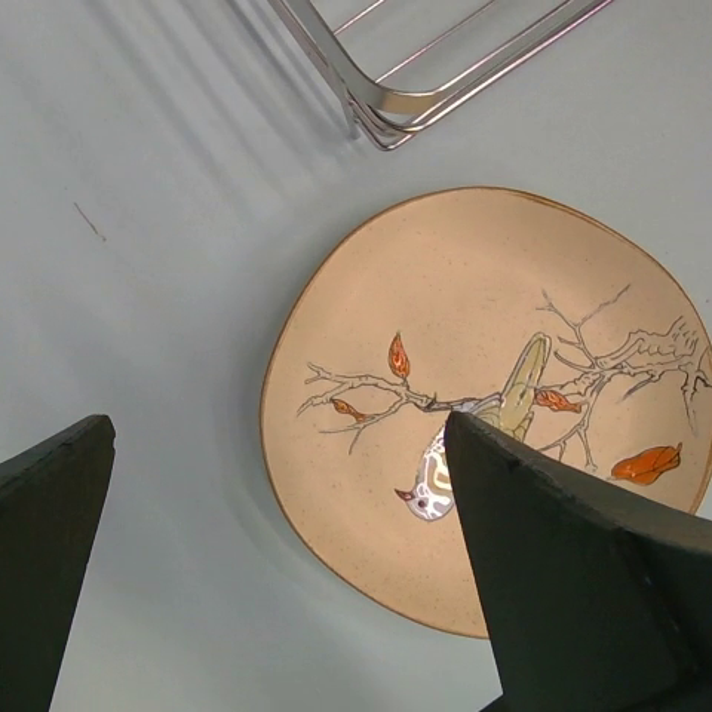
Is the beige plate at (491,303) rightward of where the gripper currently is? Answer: yes
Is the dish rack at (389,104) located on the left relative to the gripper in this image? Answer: no
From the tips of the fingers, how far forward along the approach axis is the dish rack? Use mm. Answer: 105 mm
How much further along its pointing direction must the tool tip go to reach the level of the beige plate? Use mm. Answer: 116 mm
